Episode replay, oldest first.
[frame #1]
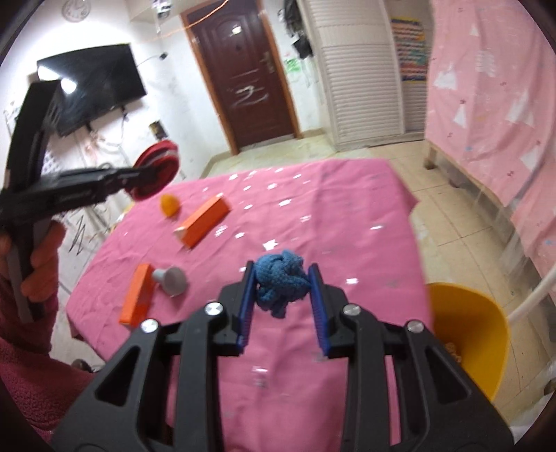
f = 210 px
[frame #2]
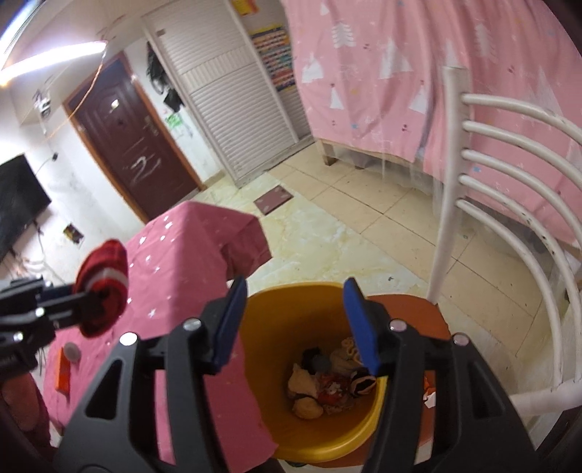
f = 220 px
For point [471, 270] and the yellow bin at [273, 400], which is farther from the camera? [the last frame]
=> Point [471, 270] sits farther back.
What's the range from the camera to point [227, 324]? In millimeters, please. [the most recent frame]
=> Its depth is about 82 millimetres.
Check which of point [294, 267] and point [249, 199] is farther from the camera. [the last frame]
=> Farther: point [249, 199]
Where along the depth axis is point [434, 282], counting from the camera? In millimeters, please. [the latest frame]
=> It's 363 millimetres away.
